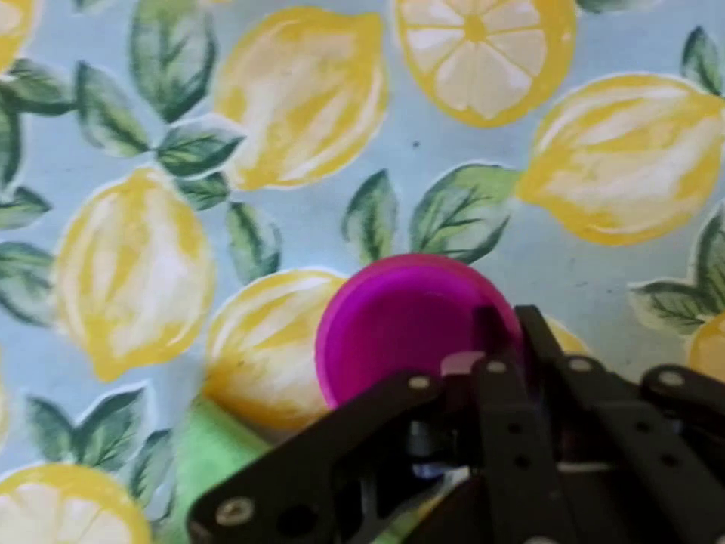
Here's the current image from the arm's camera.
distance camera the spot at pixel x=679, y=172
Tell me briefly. Approximately 22.2cm.
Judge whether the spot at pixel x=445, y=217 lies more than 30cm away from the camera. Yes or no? no
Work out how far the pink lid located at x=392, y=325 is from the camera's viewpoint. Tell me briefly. Roughly 17.4cm.
